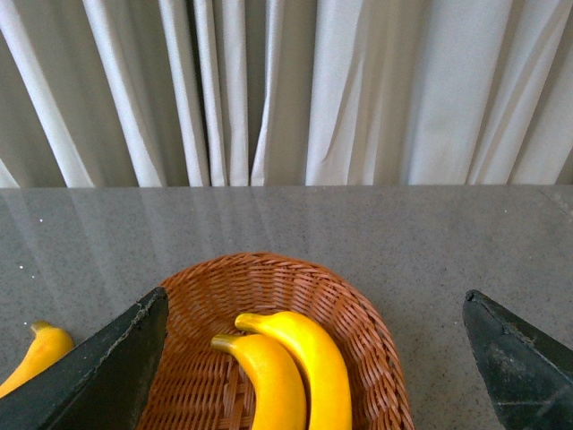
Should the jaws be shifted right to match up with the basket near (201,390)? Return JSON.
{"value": false}
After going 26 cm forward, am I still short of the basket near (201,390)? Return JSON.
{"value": false}
